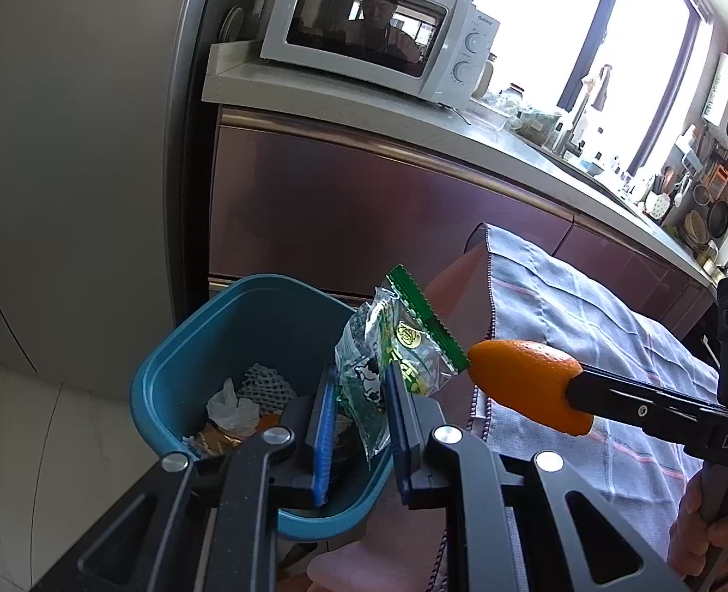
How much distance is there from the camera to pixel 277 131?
0.427 m

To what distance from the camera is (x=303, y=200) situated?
514mm

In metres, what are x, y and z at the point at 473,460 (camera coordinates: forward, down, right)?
(0.068, 0.038, 0.025)

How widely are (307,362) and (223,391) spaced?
0.096 m

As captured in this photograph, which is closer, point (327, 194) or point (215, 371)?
point (215, 371)

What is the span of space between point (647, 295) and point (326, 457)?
1.346 meters

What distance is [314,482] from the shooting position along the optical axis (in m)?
0.068

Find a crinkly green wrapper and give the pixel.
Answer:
[394, 355]

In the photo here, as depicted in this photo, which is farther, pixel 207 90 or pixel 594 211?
pixel 594 211

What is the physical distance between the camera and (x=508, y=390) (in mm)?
147

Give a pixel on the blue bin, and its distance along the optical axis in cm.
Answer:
[160,371], 21.0 cm

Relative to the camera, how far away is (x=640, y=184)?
4.162 feet

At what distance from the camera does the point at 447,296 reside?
0.468 m

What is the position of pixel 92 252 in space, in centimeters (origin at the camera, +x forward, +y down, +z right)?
(39.8, -6.5, -42.6)

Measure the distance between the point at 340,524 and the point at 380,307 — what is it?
0.134 meters

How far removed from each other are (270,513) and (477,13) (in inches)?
30.64

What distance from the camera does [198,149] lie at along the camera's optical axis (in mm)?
438

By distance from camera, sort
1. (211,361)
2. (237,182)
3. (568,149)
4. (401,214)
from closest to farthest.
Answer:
(211,361), (237,182), (401,214), (568,149)

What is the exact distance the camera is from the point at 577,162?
105.4 centimetres
